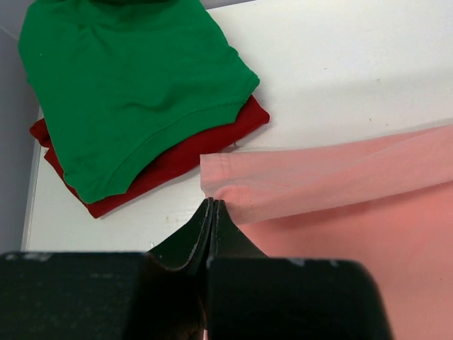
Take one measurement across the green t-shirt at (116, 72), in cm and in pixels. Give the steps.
Physical size ≈ 19.6 cm
Edges: (45, 118), (207, 14)
Size in the image = sqrt((207 - 45)^2 + (118 - 14)^2) = 193 px
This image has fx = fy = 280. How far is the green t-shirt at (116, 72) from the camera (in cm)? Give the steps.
Distance = focal length * physical size / size in the image = 280 * 19.6 / 193 = 28.4 cm
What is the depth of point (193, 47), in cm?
26.2
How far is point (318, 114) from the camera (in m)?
0.284
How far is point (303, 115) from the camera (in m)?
0.288
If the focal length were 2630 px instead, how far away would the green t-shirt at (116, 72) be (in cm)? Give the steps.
Distance = focal length * physical size / size in the image = 2630 * 19.6 / 193 = 267.1 cm
